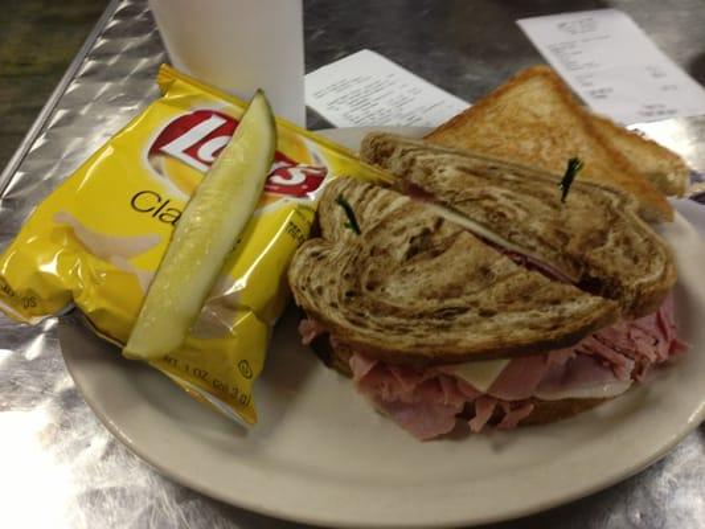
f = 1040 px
- Find the distance between pixel (277, 201) and the paper receipt located at (377, 94). In cm, please. Number only.
= 22.8
- Measure the straight-line distance from the sliced ham located at (517, 378) to the cheese slice located at (478, 372). In cm, please. Number only.
= 1.4
- distance from camera to the sandwich located at (482, 291)? In cm, please. Number only.
= 37.2
- How distant is the pickle spear located at (205, 237) from the sandwich located at (482, 291)? In cm, please. Number only.
= 10.0
- Which is further off, the pickle spear or pixel (48, 404)?
= pixel (48, 404)
- If I'm looking through this camera, how far away is the cheese slice located at (478, 372)? In cm, please. Number only.
= 36.2
